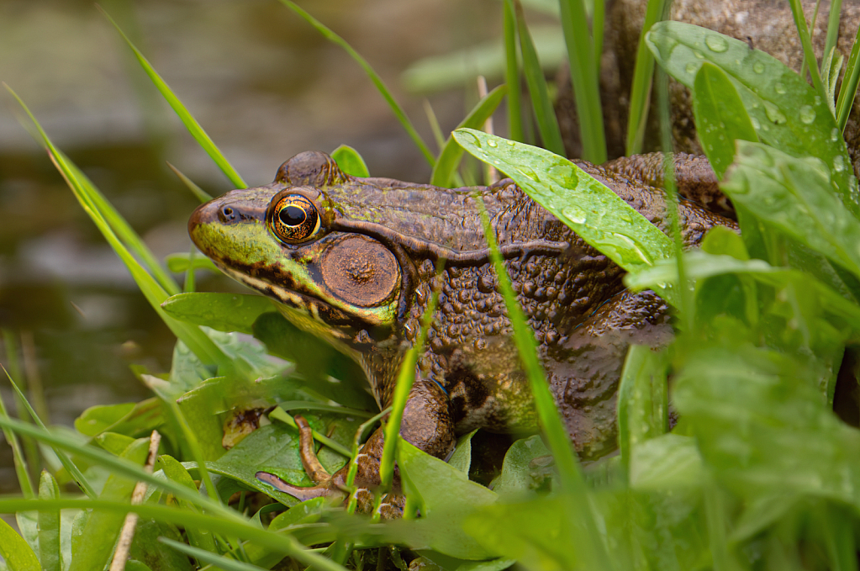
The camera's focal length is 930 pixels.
Q1. Based on this photo, what's the distance between the blade of grass in foreground seen at <403, 397> and the green leaf seen at <574, 199>?
[A] 18 mm [B] 37 mm
A1. B

Q2. How far away from the viewer does the green leaf seen at <574, 199> sit?
[A] 128 mm [B] 79 mm [C] 206 mm
A2. A

Q3. I'm trying to figure out if the blade of grass in foreground seen at <403, 397> or the frog seen at <446, 255> is closer to the camera. Which?
[A] the blade of grass in foreground [B] the frog
A3. A

